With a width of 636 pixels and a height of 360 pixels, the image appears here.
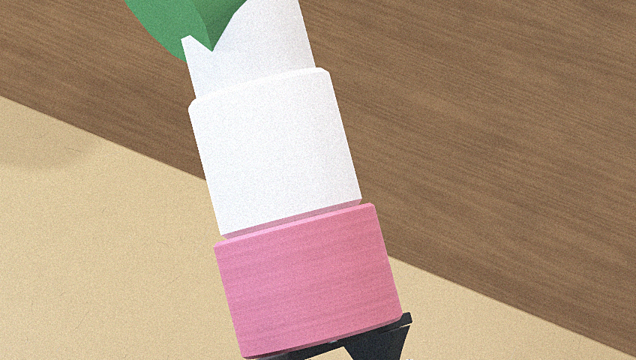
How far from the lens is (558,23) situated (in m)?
2.15

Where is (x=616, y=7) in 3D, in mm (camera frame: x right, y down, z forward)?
(356, -205, 2165)

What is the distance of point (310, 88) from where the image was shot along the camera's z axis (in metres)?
0.88

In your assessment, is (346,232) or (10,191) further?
(10,191)

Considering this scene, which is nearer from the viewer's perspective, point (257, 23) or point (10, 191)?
point (257, 23)

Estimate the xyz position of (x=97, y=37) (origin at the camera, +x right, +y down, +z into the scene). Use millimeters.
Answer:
(-257, -166, 2123)

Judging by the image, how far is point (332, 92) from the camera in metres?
0.90

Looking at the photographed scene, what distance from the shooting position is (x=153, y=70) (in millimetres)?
2105

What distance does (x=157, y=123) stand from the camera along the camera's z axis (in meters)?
2.07

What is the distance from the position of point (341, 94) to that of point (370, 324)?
123.6 cm

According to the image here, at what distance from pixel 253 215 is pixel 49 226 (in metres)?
0.48

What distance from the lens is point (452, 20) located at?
7.053 ft

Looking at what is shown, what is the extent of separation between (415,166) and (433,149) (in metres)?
0.03

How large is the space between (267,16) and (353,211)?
0.10m

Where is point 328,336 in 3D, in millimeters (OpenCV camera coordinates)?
(5, 74, 865)

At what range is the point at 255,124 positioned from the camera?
0.87 meters

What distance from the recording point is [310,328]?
0.86 metres

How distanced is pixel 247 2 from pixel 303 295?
0.14 m

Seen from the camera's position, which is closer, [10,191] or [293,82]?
[293,82]

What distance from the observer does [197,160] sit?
2.05m
